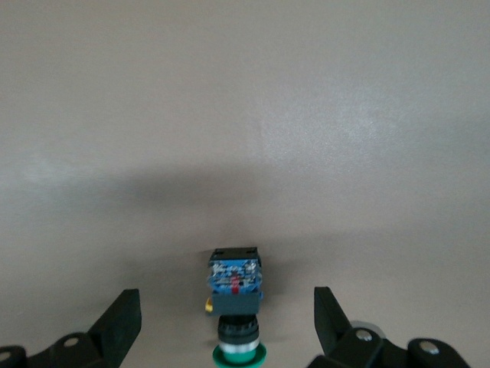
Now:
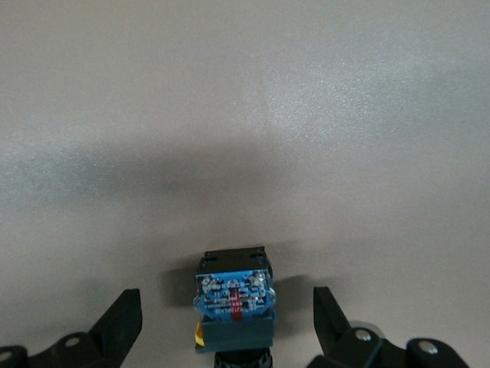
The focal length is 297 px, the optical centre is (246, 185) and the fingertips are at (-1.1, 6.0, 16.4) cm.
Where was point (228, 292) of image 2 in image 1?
[230, 274]
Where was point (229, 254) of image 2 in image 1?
[232, 250]
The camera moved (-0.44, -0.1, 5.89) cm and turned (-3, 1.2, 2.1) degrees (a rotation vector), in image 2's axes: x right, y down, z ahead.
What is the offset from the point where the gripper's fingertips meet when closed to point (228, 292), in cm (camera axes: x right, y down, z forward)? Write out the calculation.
Match in image 1: (230, 274)
Lens distortion: small
Without the rotation = (230, 274) rotated by (3, -1.2, -2.1) degrees = (227, 258)
Disparity in y = 258 - 292 = -34 px
Pixels from centre = 258 - 185 = 73 px
Depth = (focal length * move down - pixels from centre * move ahead) / disparity = (297 * (-0.1) - 73 * 5.89) / (-34) = (-29.7 - 429.97) / (-34) = -459.67 / (-34) = 13.5 cm
Right of the camera = (x - centre x) * depth / focal length = (228 - 246) * 13.5 / 297 = -0.8 cm
Down from the camera = (y - centre y) * depth / focal length = (292 - 185) * 13.5 / 297 = 4.9 cm
Offset = (right, down, depth) - fingertips = (-0.8, 4.9, 13.5) - (-1.1, 6.0, 16.4) = (0.3, -1.1, -2.9) cm
Between the fingers? maybe
